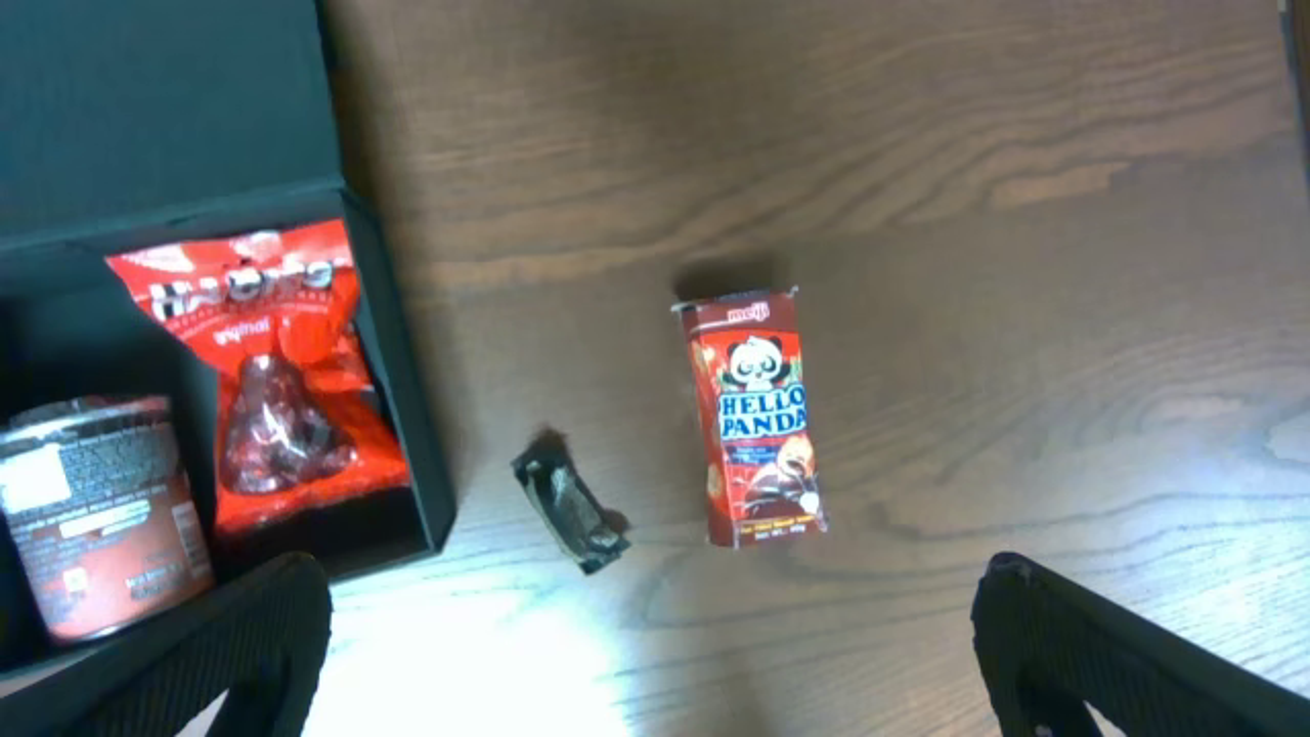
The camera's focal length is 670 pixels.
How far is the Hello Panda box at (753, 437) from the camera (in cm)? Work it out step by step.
True span ≈ 14.1 cm
Opposite edges: (734, 296), (767, 539)
Apparent span = √((767 - 734)² + (539 - 296)²) = 245 px
Depth = focal length × true span / apparent span = 670 × 14.1 / 245 = 38.6 cm
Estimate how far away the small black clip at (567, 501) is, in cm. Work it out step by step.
True span ≈ 8.5 cm
Opposite edges: (530, 444), (609, 564)
Apparent span = √((609 - 530)² + (564 - 444)²) = 144 px
Depth = focal length × true span / apparent span = 670 × 8.5 / 144 = 39.5 cm
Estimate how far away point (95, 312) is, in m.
0.36
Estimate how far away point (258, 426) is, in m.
0.33
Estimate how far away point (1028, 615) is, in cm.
8.3
